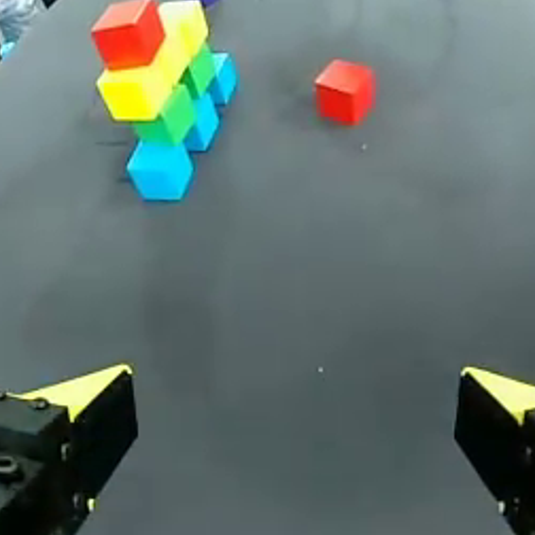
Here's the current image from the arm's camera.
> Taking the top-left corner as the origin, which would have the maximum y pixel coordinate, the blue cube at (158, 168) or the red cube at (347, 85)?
the blue cube
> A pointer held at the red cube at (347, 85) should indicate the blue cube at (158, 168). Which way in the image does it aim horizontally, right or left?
left
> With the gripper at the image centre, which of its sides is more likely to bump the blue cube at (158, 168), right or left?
left
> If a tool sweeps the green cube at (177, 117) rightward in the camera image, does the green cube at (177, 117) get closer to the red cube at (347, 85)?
yes
